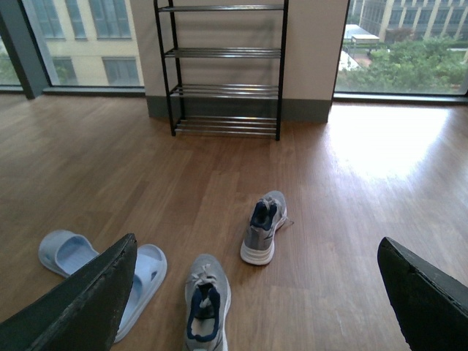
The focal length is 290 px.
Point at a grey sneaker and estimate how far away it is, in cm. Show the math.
Location: (268, 217)
Endpoints: (250, 222), (275, 230)
Apparent span = sqrt((275 - 250)^2 + (230 - 222)^2) = 26 px
True span ≈ 6.7 cm
Distance = focal length * true span / apparent span = 290 * 6.7 / 26 = 74.7 cm
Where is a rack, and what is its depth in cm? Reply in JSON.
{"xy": [251, 124], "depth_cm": 148.7}
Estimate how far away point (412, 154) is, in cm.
121.0
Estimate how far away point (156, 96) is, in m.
1.538
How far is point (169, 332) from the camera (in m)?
0.603
